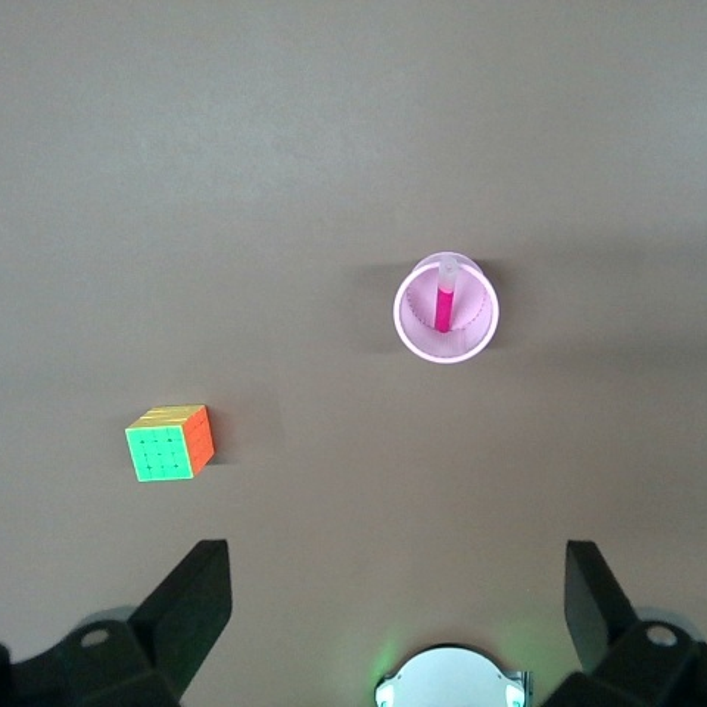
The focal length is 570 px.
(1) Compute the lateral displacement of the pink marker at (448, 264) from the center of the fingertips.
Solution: 0.8 in right
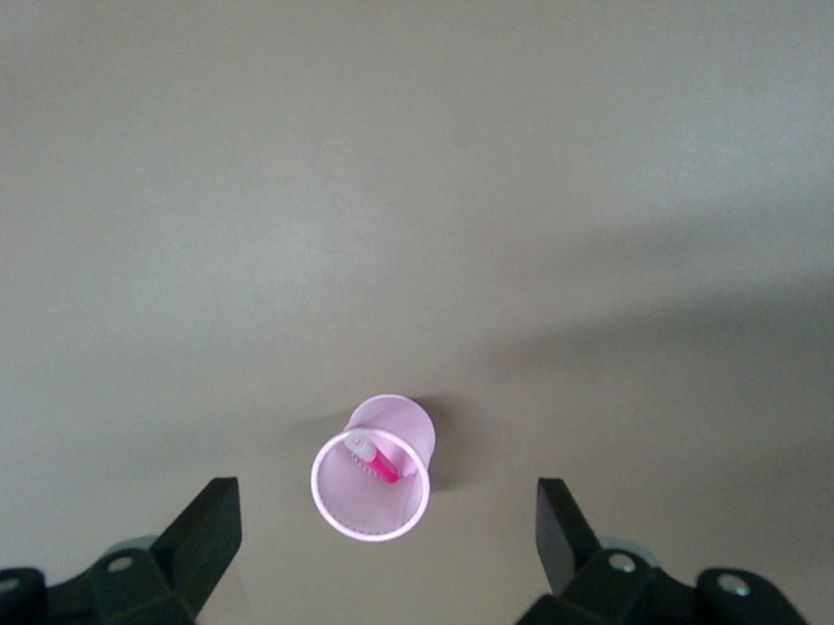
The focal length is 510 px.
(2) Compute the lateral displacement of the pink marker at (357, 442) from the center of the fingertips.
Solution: 1.4 in left
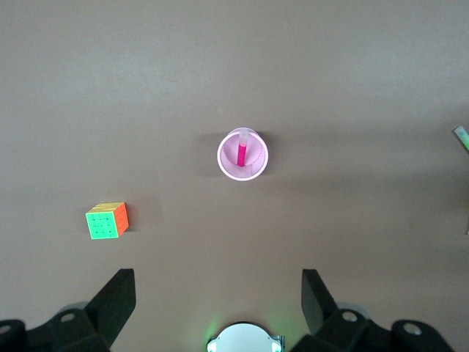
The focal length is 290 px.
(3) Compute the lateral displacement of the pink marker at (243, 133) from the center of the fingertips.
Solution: 0.9 in right
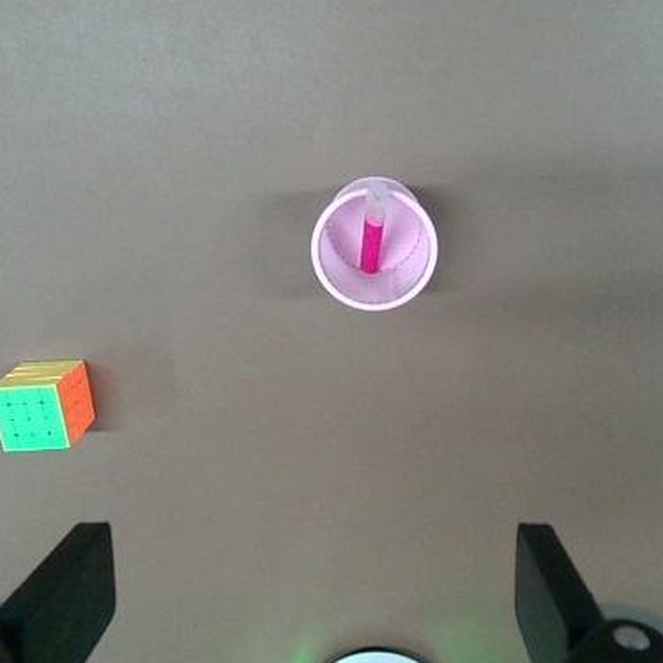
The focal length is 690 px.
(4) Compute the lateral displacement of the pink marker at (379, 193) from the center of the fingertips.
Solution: 0.9 in right
